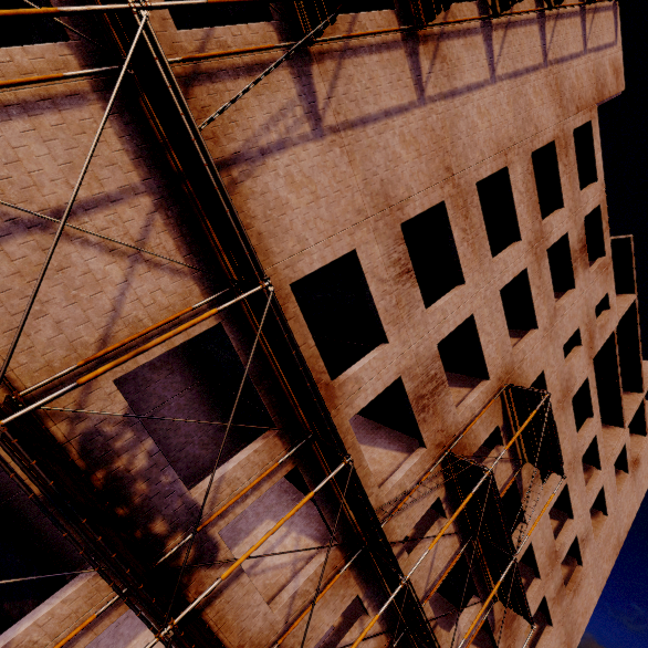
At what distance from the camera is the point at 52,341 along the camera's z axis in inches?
230

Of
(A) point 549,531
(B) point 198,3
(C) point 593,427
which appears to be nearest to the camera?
(B) point 198,3

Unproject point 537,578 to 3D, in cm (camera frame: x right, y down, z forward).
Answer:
(1064, 1270, 1720)

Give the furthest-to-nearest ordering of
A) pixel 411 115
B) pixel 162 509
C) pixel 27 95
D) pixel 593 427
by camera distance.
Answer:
pixel 593 427, pixel 411 115, pixel 162 509, pixel 27 95

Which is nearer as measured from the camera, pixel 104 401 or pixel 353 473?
pixel 104 401

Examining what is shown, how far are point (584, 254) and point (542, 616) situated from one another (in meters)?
19.8

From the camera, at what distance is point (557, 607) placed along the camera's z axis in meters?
18.5

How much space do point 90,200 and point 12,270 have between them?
5.23 feet

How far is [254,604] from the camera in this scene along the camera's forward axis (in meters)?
8.20

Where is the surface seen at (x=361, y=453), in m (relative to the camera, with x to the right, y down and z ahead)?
(1.04, 3.65, 9.81)

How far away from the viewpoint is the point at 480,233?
40.5 ft

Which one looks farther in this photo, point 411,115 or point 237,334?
point 411,115

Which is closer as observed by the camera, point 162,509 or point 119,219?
point 119,219

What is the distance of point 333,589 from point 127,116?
1194cm

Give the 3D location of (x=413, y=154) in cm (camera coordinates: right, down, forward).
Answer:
(256, -486, 1023)

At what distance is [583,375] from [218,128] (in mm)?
20347

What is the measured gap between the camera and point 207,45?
693cm

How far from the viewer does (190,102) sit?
6815 mm

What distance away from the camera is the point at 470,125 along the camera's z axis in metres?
11.6

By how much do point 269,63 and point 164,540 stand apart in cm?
1005

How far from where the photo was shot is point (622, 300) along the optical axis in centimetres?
2251

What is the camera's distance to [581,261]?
1720 cm

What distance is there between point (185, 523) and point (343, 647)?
253 inches
